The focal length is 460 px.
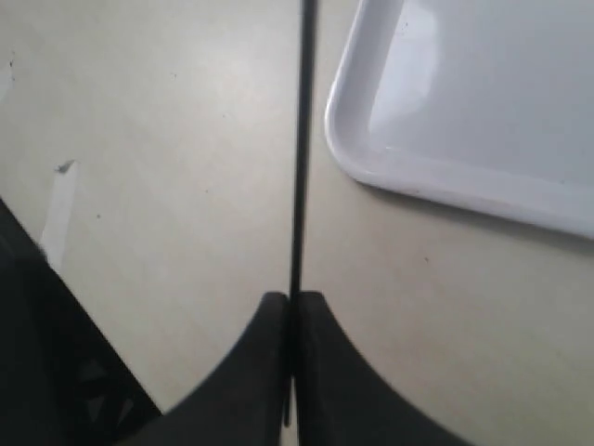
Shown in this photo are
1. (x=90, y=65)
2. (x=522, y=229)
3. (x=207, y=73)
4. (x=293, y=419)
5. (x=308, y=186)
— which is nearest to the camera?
(x=522, y=229)

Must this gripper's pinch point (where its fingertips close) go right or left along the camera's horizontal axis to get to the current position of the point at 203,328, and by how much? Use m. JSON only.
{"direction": "left", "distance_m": 0.044}

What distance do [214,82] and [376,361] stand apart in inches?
6.53

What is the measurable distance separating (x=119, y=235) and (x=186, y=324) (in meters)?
0.068

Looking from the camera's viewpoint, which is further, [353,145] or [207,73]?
[207,73]

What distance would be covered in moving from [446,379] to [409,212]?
0.218 feet

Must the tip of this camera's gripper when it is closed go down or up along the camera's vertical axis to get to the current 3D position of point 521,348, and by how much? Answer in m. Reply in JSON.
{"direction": "down", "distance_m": 0.022}

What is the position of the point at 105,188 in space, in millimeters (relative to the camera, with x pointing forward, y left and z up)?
(270, 112, 8)

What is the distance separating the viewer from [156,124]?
0.867ft

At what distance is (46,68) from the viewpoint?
0.316m

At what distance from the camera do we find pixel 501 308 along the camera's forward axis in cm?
17.3

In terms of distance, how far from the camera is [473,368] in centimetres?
17.3

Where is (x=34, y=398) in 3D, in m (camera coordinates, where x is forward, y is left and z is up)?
(0.258, 0.146, -0.110)

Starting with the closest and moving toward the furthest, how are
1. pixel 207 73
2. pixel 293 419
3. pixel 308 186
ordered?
pixel 293 419 → pixel 308 186 → pixel 207 73

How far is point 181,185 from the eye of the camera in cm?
24.8

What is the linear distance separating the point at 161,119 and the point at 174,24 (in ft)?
0.195

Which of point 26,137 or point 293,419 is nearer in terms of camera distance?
point 293,419

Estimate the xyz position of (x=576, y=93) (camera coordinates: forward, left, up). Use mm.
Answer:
(177, -108, 41)

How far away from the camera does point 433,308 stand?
18.3 cm

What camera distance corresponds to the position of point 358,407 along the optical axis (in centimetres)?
6.9

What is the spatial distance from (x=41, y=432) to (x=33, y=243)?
0.108 metres

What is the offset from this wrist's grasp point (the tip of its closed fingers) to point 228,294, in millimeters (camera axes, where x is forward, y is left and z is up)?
(102, 32, -13)

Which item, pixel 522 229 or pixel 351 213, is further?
pixel 351 213

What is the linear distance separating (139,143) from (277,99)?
8.9 cm

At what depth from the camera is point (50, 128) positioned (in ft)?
0.989

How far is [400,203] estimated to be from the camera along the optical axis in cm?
19.7

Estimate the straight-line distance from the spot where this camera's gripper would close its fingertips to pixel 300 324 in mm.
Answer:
23
